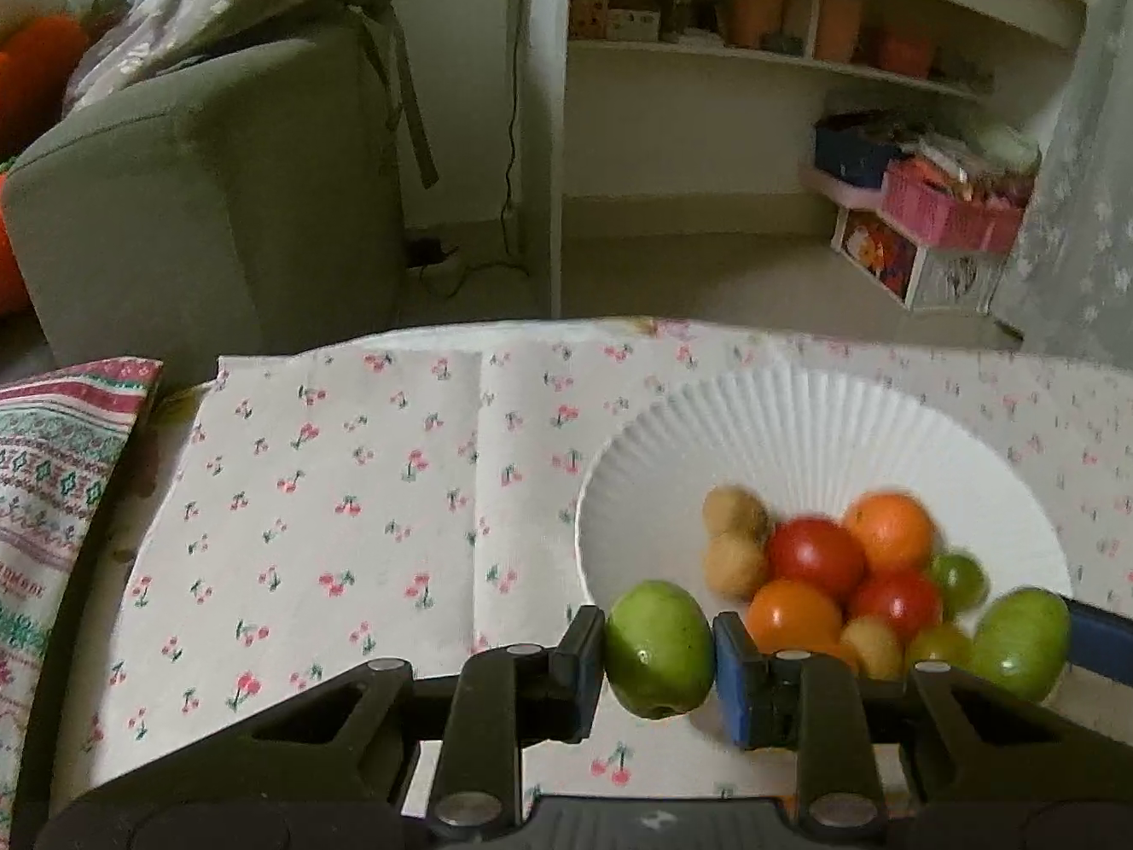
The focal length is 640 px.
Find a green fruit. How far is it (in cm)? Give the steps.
Location: (659, 648)
Edges: (659, 580), (659, 719)
Size in pixels = 719 - 580 = 139 px
Real size ≈ 3.2 cm
Distance = focal length × real size / size in pixels = 640 × 3.2 / 139 = 14.7 cm
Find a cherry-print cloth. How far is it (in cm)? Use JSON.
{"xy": [334, 492], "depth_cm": 29.0}
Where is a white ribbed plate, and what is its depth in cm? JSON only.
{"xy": [812, 423], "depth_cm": 30.8}
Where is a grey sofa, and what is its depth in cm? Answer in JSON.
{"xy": [206, 193], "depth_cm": 26.5}
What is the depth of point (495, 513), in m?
0.289
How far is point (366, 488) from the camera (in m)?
0.295
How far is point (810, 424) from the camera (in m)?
0.307
